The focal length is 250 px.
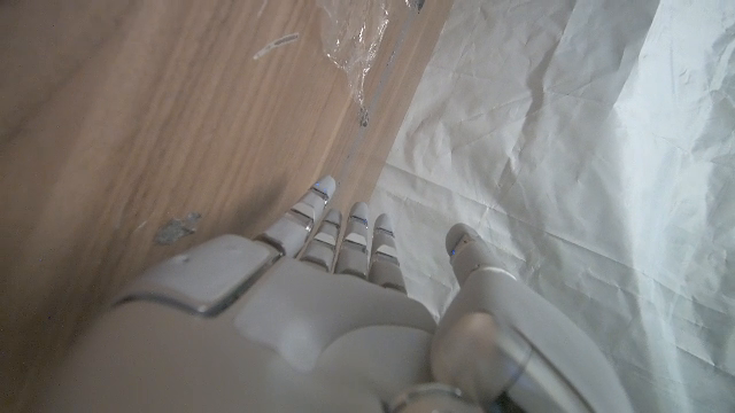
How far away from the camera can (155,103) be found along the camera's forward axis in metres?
0.098

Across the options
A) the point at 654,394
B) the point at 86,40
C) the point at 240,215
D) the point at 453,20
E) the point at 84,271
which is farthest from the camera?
the point at 453,20

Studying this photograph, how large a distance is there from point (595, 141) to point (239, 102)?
601mm

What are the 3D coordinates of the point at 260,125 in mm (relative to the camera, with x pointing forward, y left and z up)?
(155, 68, 51)

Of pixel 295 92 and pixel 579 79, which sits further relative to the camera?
pixel 579 79

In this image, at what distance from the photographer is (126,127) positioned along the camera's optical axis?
0.092 m

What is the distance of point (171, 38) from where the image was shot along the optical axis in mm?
94

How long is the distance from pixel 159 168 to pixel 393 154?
52.2 cm

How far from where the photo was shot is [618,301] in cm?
47.3

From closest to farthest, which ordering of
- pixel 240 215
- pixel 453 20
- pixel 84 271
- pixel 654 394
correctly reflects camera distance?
1. pixel 84 271
2. pixel 240 215
3. pixel 654 394
4. pixel 453 20

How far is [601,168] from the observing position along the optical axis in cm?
47.5

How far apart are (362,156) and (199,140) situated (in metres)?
0.283

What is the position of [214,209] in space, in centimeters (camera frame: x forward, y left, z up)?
(14.8, 9.2, 0.3)

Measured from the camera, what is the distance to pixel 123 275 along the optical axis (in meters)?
0.113

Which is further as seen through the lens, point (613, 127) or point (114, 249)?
point (613, 127)

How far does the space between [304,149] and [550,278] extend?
536 mm

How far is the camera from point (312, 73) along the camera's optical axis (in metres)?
0.185

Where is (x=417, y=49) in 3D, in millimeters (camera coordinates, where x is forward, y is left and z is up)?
(452, -80, 272)

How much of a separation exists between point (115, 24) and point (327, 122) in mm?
165

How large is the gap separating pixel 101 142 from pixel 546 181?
0.604m

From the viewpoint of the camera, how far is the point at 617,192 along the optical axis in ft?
1.538

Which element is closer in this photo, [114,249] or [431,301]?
[114,249]

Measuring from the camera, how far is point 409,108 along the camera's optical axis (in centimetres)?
60.8
